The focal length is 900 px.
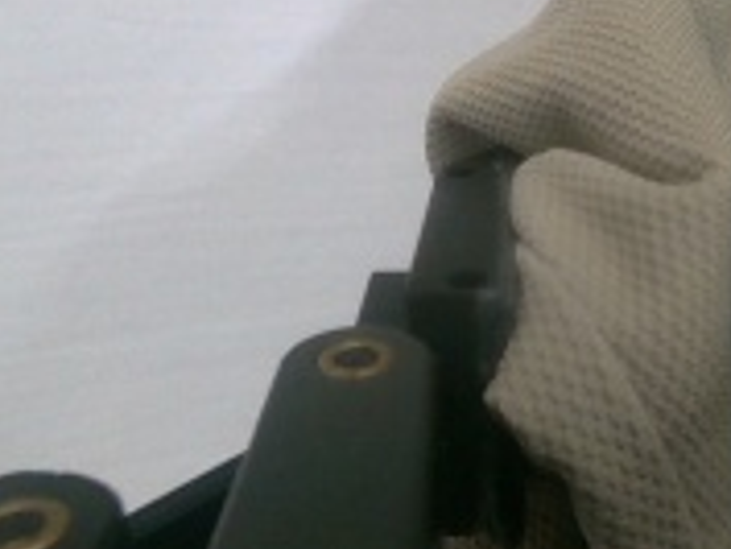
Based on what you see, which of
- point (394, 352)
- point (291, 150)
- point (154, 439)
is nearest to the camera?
point (394, 352)

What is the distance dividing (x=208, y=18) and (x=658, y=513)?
4.52 inches

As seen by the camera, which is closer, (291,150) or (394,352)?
(394,352)

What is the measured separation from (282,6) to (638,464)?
111 millimetres

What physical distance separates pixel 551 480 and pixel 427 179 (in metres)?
0.07

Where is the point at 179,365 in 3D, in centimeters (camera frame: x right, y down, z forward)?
(-2.5, 1.3, 13.3)

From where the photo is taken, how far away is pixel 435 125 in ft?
0.37

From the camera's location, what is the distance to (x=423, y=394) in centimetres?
7.4

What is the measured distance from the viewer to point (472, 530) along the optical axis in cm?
8.6

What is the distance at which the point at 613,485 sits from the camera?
0.262 feet

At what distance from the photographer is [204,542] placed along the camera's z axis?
7.9 centimetres

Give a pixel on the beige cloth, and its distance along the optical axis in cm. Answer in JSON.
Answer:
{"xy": [654, 233], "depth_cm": 8.7}

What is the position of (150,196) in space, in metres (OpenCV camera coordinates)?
(-0.031, -0.012, 0.144)

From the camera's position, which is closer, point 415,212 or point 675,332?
point 675,332

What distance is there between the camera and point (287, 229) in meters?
0.14

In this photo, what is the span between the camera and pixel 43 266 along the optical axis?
138 mm

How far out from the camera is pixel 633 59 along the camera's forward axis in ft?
0.32

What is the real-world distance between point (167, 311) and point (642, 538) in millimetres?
80
